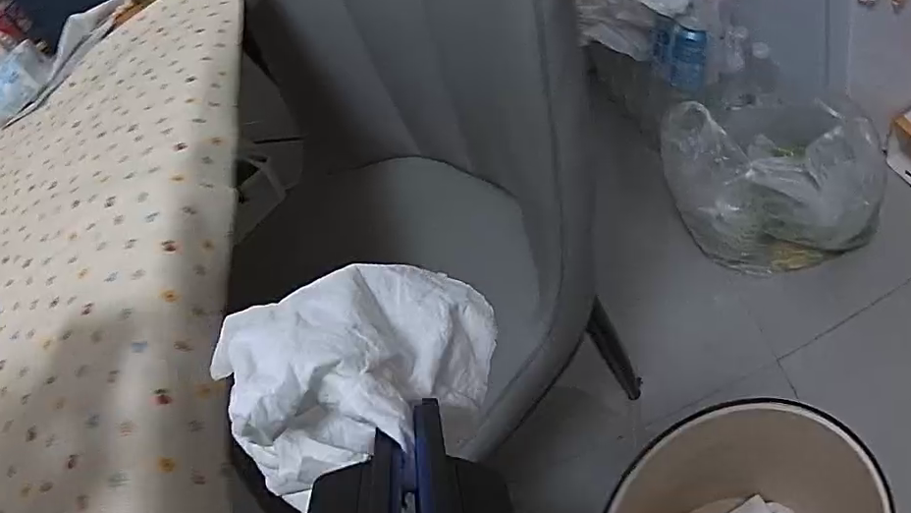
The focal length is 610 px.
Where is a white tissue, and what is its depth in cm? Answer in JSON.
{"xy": [336, 362], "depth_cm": 12.0}
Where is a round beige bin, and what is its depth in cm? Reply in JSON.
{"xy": [782, 450], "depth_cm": 43.7}
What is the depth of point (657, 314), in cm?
92.1
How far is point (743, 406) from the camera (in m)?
0.412
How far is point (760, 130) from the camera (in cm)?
81.8
